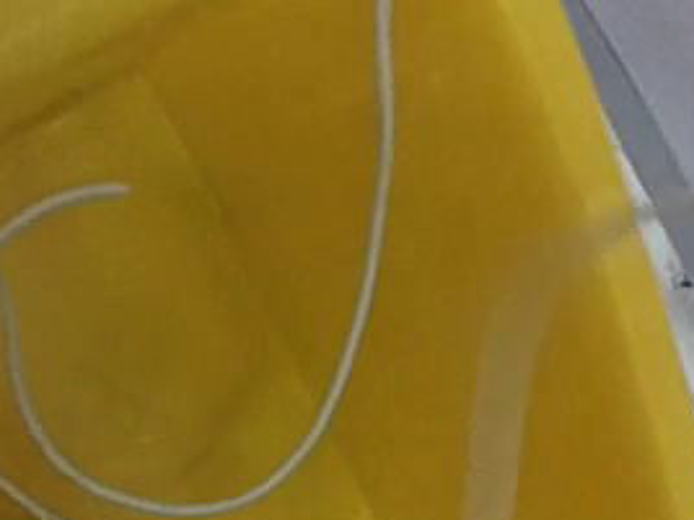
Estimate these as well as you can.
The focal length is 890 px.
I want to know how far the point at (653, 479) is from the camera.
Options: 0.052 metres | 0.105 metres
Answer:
0.105 metres
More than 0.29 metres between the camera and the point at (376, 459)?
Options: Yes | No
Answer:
No
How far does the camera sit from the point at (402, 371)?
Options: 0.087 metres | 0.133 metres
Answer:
0.133 metres
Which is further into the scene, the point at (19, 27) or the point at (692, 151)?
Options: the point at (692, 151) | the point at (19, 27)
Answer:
the point at (692, 151)
